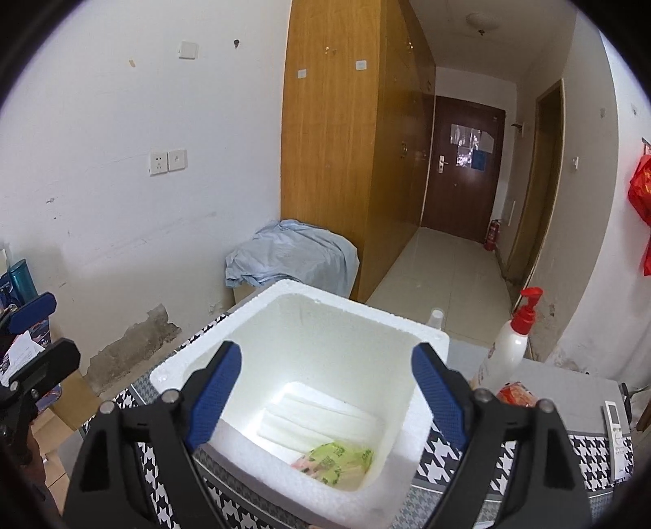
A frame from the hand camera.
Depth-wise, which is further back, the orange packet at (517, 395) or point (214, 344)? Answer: the orange packet at (517, 395)
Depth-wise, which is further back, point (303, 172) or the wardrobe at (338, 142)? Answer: point (303, 172)
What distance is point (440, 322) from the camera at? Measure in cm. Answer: 28.1 centimeters
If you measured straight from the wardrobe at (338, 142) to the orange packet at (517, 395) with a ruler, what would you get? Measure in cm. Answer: 132.0 centimeters
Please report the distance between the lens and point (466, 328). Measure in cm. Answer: 156.7 centimeters
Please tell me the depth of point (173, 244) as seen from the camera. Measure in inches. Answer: 37.8 inches
